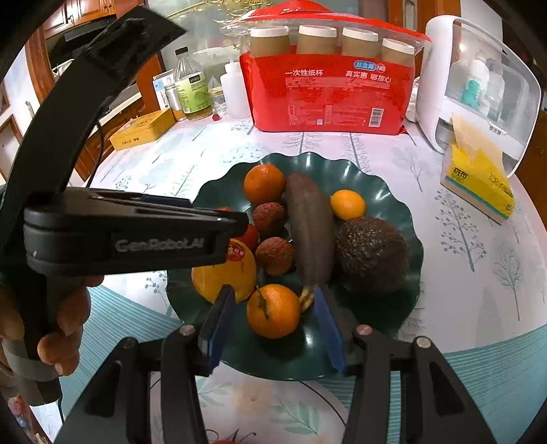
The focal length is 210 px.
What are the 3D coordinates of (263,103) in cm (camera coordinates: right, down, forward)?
(-1.6, -19.3, 30.1)

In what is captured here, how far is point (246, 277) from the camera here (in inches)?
5.66

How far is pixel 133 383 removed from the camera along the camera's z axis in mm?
43

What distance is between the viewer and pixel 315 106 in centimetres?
29.6

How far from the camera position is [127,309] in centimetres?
17.2

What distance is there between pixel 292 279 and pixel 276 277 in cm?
1.4

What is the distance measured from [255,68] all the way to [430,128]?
0.32 m

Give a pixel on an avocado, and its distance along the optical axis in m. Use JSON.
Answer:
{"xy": [372, 254], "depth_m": 0.128}

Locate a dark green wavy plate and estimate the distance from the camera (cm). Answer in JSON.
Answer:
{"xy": [384, 191], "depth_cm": 20.3}

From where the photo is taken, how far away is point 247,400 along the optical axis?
4.63 inches

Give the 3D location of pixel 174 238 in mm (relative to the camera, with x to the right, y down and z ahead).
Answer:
(-35, 6, 69)

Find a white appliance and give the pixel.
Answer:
(476, 85)

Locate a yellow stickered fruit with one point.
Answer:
(222, 278)

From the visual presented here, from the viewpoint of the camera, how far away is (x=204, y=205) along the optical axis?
22.5cm

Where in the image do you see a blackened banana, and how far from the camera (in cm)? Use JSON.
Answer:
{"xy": [310, 225], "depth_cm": 14.9}

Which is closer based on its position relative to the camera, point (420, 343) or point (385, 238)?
point (420, 343)

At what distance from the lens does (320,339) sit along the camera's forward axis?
13.7 cm

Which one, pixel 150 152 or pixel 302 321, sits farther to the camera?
pixel 150 152

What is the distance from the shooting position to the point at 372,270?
12.6 cm

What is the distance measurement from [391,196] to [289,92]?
21.5 cm

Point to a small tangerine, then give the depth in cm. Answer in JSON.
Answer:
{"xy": [348, 204], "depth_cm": 19.0}

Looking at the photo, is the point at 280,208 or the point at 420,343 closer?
the point at 420,343

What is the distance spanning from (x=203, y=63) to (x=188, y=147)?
0.23 meters
